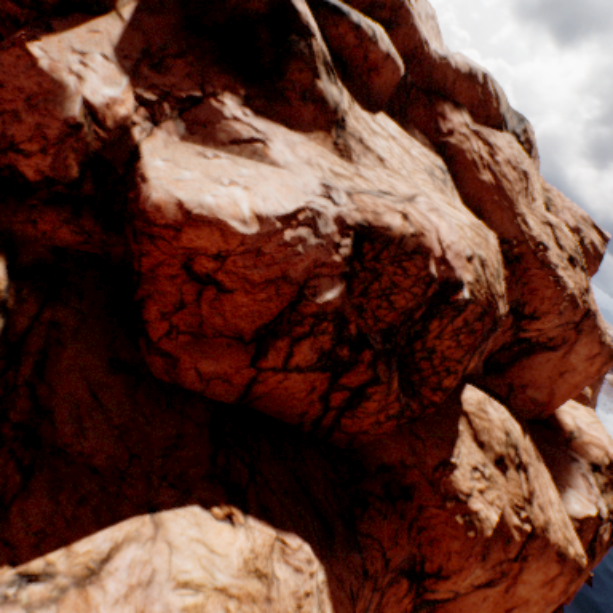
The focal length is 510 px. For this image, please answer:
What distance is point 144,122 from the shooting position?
16.2 meters

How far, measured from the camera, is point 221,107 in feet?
58.9

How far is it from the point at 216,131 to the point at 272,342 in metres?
7.70

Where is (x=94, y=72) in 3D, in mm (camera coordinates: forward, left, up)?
(15015, 6450, 7186)

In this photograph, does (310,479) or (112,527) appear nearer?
(112,527)

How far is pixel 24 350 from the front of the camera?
44.6 feet

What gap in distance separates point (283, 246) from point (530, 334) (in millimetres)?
22193

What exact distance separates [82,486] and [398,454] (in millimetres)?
12509

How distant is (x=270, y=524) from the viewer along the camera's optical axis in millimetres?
14687

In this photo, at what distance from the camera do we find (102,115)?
1520 cm

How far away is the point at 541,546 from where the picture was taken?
1026 inches

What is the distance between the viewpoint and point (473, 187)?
95.4 ft

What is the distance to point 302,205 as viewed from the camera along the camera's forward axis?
1647 centimetres

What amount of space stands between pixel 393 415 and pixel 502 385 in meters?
19.1

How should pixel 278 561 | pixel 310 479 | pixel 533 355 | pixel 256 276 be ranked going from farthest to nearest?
pixel 533 355
pixel 310 479
pixel 256 276
pixel 278 561

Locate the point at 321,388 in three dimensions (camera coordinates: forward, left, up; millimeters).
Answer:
(18073, -541, -2752)

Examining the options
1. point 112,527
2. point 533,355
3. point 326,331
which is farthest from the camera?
point 533,355

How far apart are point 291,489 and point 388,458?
6.02 metres

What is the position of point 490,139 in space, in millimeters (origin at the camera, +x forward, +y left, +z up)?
(30352, -11318, 10319)

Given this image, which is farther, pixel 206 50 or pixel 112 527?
pixel 206 50

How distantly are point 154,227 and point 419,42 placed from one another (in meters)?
21.0

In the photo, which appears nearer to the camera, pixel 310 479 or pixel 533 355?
pixel 310 479

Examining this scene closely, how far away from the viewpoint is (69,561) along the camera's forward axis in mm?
11664
